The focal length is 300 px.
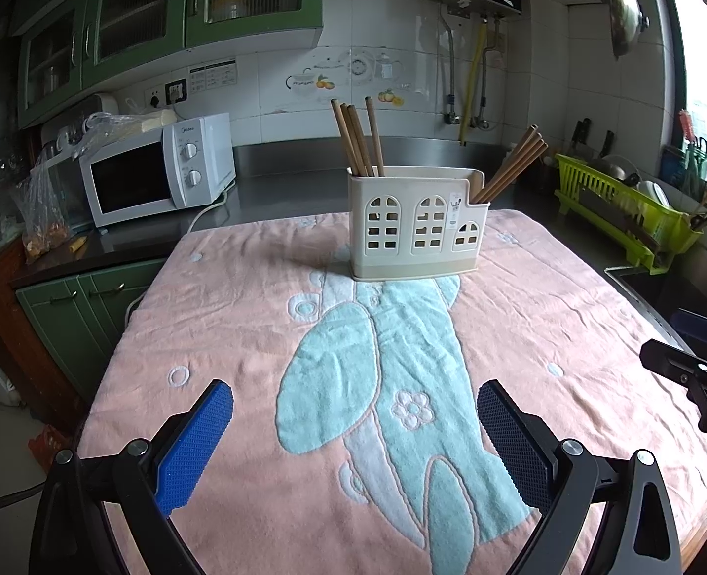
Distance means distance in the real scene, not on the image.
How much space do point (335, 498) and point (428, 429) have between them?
3.84 inches

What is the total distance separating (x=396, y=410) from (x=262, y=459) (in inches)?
4.80

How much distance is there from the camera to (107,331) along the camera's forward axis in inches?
26.98

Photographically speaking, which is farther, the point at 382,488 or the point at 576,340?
the point at 576,340

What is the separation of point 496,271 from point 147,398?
0.49 metres

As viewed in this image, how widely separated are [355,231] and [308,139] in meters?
0.79

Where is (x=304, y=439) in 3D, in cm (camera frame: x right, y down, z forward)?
(-4.0, 12.4, 22.4)

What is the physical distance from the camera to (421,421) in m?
0.24

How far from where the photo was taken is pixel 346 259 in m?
0.46

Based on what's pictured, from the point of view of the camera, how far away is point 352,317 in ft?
1.15

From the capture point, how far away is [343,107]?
0.27m

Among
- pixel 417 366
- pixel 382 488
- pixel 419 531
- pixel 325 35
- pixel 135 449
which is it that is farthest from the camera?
pixel 325 35

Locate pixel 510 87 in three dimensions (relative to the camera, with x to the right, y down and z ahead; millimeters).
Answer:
(639, -824, 925)

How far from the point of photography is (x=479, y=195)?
37.3 centimetres

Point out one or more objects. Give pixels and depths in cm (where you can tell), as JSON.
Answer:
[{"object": "pink towel", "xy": [254, 323], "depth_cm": 34.1}, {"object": "white microwave", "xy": [155, 169], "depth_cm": 64.3}, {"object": "green dish rack", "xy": [629, 214]}, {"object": "cream holder", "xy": [417, 224], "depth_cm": 37.6}]

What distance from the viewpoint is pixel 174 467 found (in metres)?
0.06

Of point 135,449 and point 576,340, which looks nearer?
point 135,449

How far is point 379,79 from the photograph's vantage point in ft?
3.02
